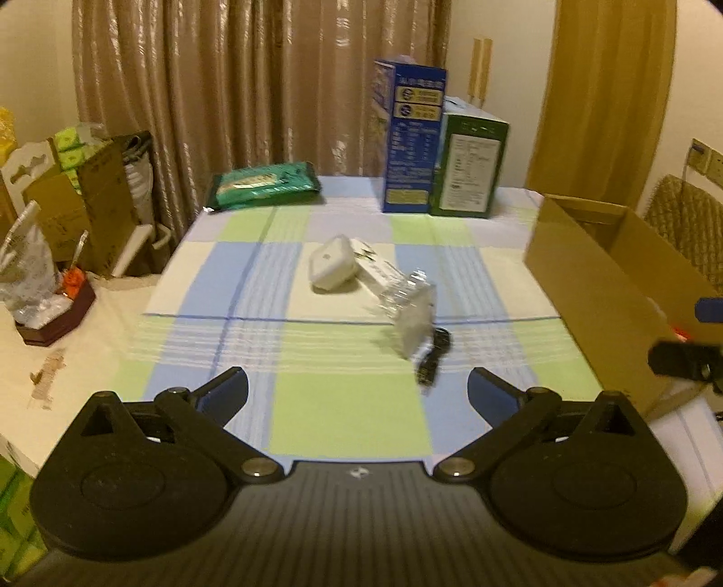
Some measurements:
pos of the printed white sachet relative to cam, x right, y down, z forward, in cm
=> 2.2, -2.8, 43.5
